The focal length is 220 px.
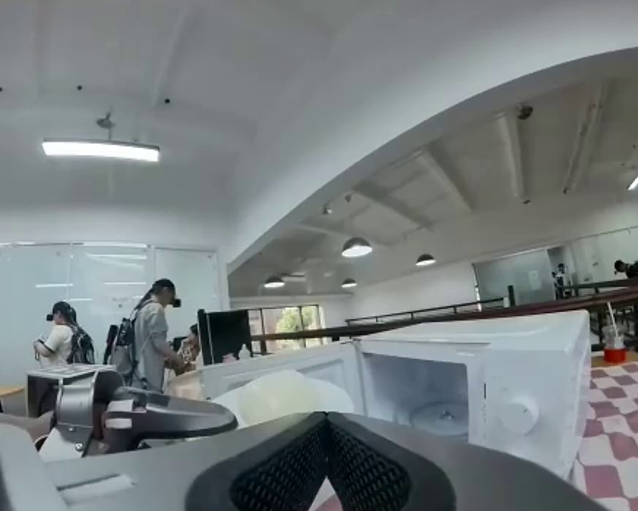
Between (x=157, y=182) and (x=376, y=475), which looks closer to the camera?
(x=376, y=475)

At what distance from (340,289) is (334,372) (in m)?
4.956

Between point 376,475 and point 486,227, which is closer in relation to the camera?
point 376,475

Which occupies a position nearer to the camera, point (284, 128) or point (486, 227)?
point (284, 128)

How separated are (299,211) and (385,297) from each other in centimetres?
366.2

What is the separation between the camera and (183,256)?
3.035 metres

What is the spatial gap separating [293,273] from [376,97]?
417.2cm

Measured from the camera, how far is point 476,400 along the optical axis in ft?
0.693

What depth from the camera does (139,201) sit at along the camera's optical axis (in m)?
2.815

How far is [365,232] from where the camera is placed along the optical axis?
5098 millimetres

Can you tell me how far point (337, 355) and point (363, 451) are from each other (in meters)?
0.443

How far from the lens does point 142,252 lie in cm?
269.2

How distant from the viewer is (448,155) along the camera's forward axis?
3.286 metres

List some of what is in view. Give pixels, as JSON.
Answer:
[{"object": "plate", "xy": [277, 397]}]

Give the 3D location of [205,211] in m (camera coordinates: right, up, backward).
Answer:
(-1.816, 0.750, -3.416)

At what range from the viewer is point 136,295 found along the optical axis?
2.481 m

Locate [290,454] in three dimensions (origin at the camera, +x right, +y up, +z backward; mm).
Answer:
(-12, -76, -64)

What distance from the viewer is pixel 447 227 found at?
16.014 ft
